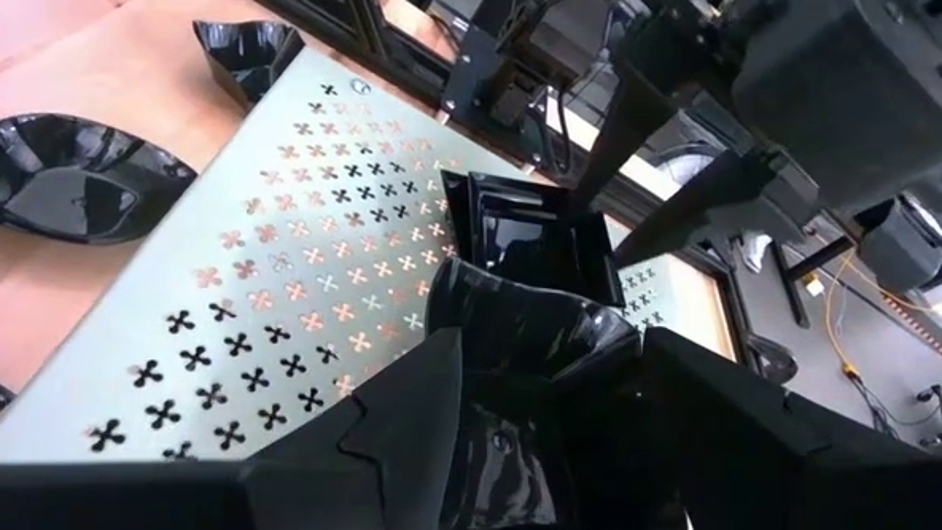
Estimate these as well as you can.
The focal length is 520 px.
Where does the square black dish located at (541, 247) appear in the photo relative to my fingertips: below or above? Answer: In the photo, the square black dish located at (541, 247) is above the fingertips.
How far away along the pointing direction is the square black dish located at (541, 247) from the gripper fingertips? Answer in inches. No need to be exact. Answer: Something like 5 inches.
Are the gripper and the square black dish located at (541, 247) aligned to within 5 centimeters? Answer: yes
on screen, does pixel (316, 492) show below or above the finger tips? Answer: Pixel (316, 492) appears below the finger tips in the picture.
